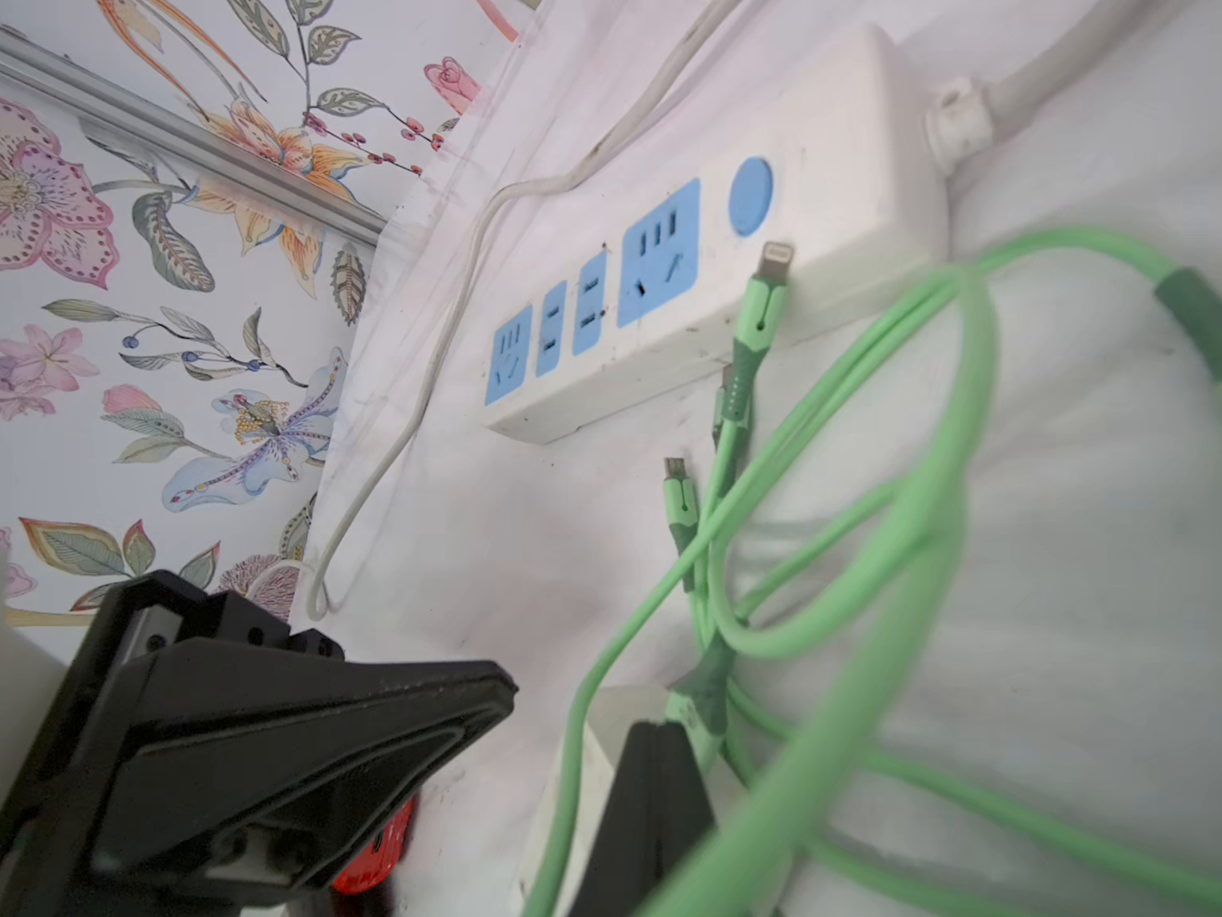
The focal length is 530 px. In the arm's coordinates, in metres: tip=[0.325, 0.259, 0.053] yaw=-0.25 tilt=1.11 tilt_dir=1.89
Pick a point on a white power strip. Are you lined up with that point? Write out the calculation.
White power strip: pixel (820, 176)
Spot straight below the gripper: (784, 750)
Error right in the image ≈ 0.040 m
Error up in the image ≈ 0.104 m
Image right, in the arm's axes = (cos(yaw), sin(yaw)) = (cos(-0.25), sin(-0.25)) = (0.969, -0.247)
Image up, in the arm's axes = (-sin(yaw), cos(yaw)) = (0.247, 0.969)
Move = error right × image right + error up × image up = 0.040 × (0.969, -0.247) + 0.104 × (0.247, 0.969) = (0.064, 0.091) m
Goal = tip + move = (0.325, 0.259) + (0.064, 0.091) = (0.389, 0.350) m
Length of the move = √(0.064² + 0.091²) = 0.111 m
Lined up (within 0.02 m)? 0.111 ≥ 0.02, so no
